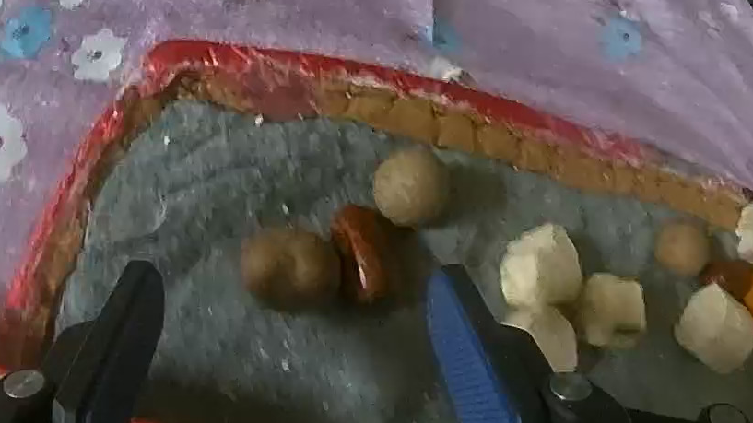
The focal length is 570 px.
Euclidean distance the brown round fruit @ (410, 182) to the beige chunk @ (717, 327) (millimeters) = 127
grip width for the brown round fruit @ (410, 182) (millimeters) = 21
